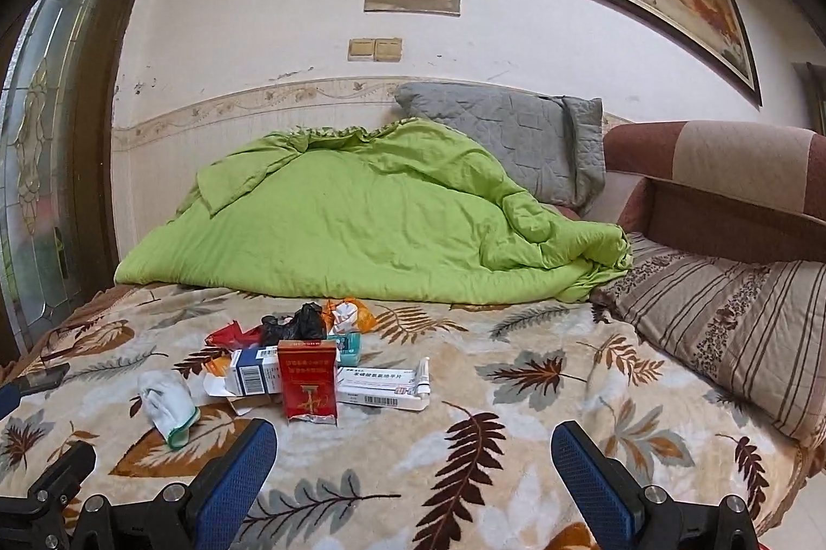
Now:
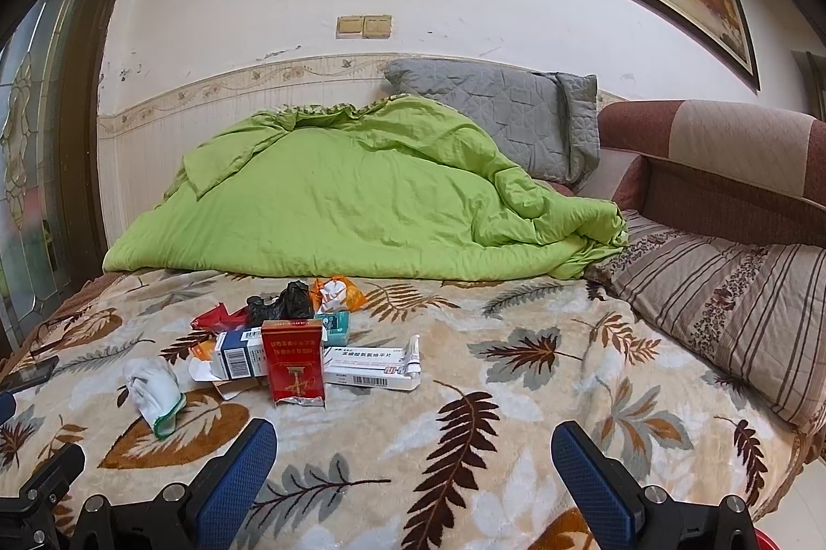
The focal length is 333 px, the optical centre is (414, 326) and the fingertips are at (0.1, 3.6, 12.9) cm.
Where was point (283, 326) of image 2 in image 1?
[298, 345]
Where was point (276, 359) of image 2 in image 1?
[291, 377]
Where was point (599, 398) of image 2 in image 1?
[602, 418]
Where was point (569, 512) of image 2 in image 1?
[572, 526]
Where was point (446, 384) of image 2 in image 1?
[454, 405]
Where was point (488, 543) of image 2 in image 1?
out of view
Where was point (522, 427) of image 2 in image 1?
[527, 446]
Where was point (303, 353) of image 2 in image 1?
[317, 372]
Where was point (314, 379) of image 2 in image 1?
[327, 398]
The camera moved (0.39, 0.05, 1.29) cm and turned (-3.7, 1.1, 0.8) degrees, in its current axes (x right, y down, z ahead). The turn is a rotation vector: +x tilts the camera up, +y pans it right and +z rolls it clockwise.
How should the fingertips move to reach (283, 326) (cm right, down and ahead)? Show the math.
Same point in image 1: (298, 345)
Lens distortion: small
Corrected for the turn = (298, 345) rotated by (3.7, -1.1, -0.8) degrees = (291, 325)
Disparity in x = 291 - 283 = 8 px, too small to triangulate
Depth by eye ~ 27.4 cm
Right of the camera ~ -11.4 cm
Down from the camera ~ -0.1 cm
From the fingertips = (right, down, depth) - fingertips = (-11.4, -0.1, 27.4) - (0.1, 3.6, 12.9) = (-11.5, -3.7, 14.5) cm
If I closed now, would that point be between the fingertips? no
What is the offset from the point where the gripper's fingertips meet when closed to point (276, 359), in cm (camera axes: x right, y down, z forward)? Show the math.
Same point in image 1: (291, 377)
Lens distortion: small
Corrected for the turn = (291, 377) rotated by (3.7, -1.1, -0.8) degrees = (285, 357)
Disparity in x = 285 - 276 = 9 px, too small to triangulate
Depth by eye ~ 28.1 cm
Right of the camera ~ -12.4 cm
Down from the camera ~ 2.9 cm
From the fingertips = (right, down, depth) - fingertips = (-12.4, 2.9, 28.1) - (0.1, 3.6, 12.9) = (-12.5, -0.7, 15.2) cm
If I closed now, would that point be between the fingertips? no
